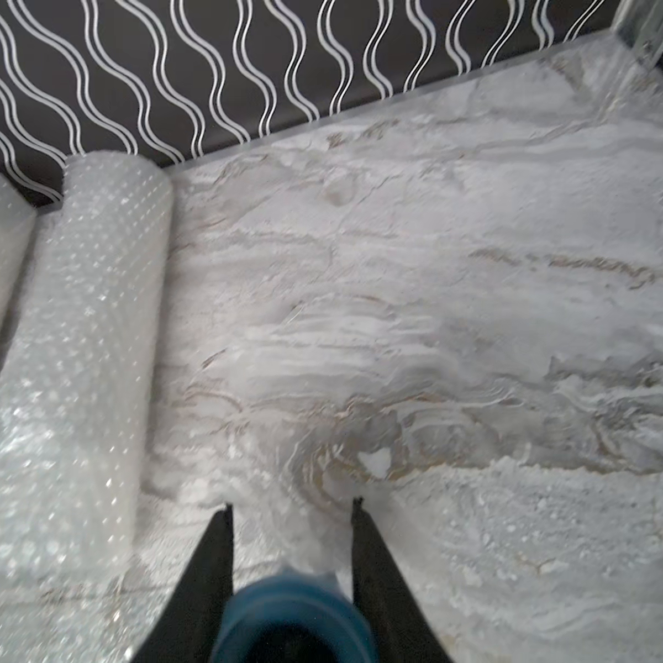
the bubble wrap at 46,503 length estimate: 29.8 cm
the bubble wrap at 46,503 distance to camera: 20.3 cm
